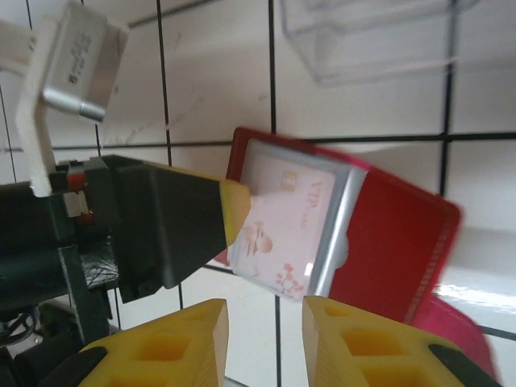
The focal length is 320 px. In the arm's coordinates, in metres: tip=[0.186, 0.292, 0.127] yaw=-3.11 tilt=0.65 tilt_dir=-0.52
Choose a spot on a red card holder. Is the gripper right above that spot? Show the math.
Red card holder: at (404, 226)
Going straight down, the gripper lands at: (362, 234)
Offset right in the image ≈ 0.021 m
Offset up in the image ≈ 0.006 m
Image right, in the arm's axes = (cos(yaw), sin(yaw)) = (cos(-3.11), sin(-3.11)) = (-1.000, -0.032)
Image up, in the arm's axes = (-sin(yaw), cos(yaw)) = (0.032, -1.000)
Move = offset right × image right + offset up × image up = 0.021 × (-1.000, -0.032) + 0.006 × (0.032, -1.000) = (-0.021, -0.007) m
New position = tip + move = (0.186, 0.292) + (-0.021, -0.007) = (0.165, 0.285) m
Length of the move = √((-0.021)² + (-0.007)²) = 0.022 m
Lined up (within 0.02 m)? 0.022 ≥ 0.02, so no
